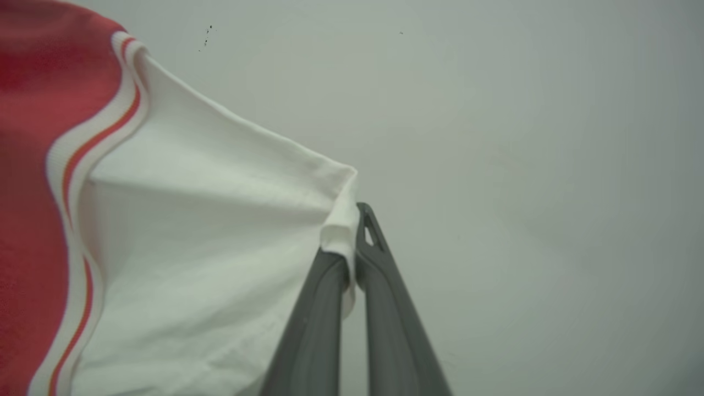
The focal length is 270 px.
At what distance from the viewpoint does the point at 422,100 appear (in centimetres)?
43.3

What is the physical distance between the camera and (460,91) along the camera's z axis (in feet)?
1.403

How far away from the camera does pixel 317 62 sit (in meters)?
0.442

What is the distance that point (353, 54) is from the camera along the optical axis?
1.424 feet

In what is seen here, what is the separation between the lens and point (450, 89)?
42.7cm

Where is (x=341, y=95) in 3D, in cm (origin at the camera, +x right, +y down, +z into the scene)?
(-1.7, -16.5, 44.4)

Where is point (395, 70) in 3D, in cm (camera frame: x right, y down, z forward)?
(7.0, -20.1, 43.0)

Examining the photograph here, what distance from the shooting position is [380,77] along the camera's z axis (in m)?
0.434

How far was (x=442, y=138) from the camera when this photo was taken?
44.0 cm

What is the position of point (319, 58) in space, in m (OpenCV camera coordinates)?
(-0.053, -0.226, 0.441)

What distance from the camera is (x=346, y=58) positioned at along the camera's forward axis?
43.6cm

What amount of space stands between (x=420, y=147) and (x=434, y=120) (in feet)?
0.154

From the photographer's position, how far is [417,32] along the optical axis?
41.9 cm
